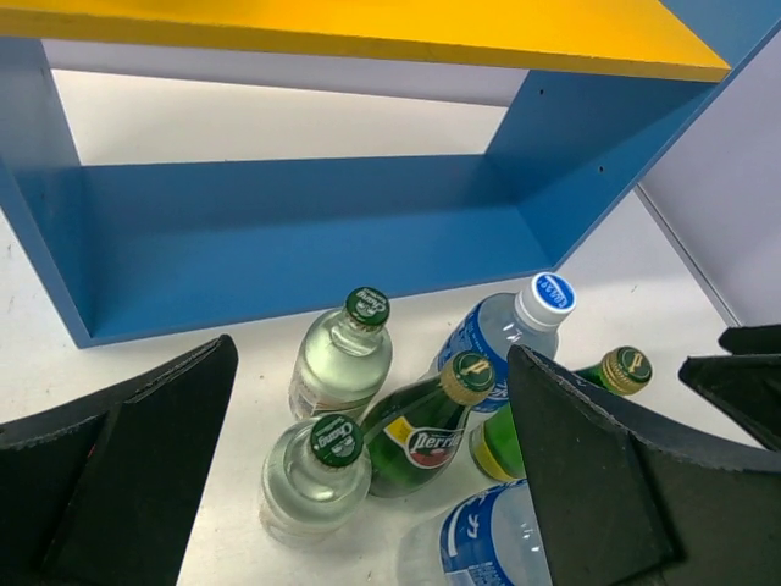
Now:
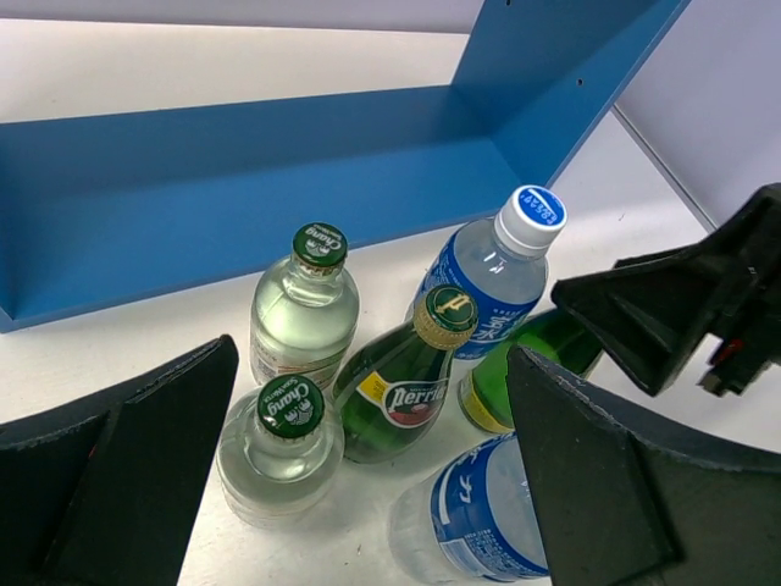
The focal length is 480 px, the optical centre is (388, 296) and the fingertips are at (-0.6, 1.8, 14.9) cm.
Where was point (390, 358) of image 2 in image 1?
[416, 406]
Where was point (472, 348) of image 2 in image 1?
[487, 403]
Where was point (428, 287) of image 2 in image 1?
[454, 348]
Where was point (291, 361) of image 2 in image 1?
[328, 399]
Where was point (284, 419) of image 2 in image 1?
[331, 451]
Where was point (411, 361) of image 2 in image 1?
[435, 411]
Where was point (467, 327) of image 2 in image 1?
[485, 388]
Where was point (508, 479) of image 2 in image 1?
[509, 520]
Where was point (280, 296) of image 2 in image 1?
[327, 343]
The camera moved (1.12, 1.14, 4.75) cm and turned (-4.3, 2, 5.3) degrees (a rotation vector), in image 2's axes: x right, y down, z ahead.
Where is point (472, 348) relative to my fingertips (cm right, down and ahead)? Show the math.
In image 1: (487, 403)
Lens distortion: small
Without the rotation = (487, 403) rotated by (4.3, -2, -5.3) degrees = (476, 357)
Shift in y = 357 − 348 = 9 px, too small to triangulate
Depth by eye ≈ 29.3 cm
Right of the camera = (x − centre x) × depth / focal length = (472 − 388) × 29.3 / 480 = 5.1 cm
Down from the camera = (y − centre y) × depth / focal length = (348 − 296) × 29.3 / 480 = 3.2 cm
From the fingertips = (right, down, depth) − fingertips = (5.1, 3.2, 29.3) − (-0.6, 1.8, 14.9) = (5.7, 1.4, 14.4) cm
Between the fingers? no
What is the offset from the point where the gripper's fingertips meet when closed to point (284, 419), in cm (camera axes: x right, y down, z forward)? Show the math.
In image 1: (331, 451)
Lens distortion: small
Without the rotation = (331, 451) rotated by (4.3, -2, -5.3) degrees = (328, 418)
Shift in x = 328 − 284 = 44 px
Pixels from centre = 328 − 388 = -60 px
Depth = (focal length × move right − pixels from centre × move ahead) / shift = (480 × 1.12 − (-60) × 4.75) / 44 = (537.6 − (-285)) / 44 = 822.6 / 44 = 18.7 cm
Right of the camera = (x − centre x) × depth / focal length = (284 − 388) × 18.7 / 480 = -4.1 cm
Down from the camera = (y − centre y) × depth / focal length = (419 − 296) × 18.7 / 480 = 4.8 cm
From the fingertips = (right, down, depth) − fingertips = (-4.1, 4.8, 18.7) − (-0.6, 1.8, 14.9) = (-3.5, 3.0, 3.8) cm
Between the fingers? no
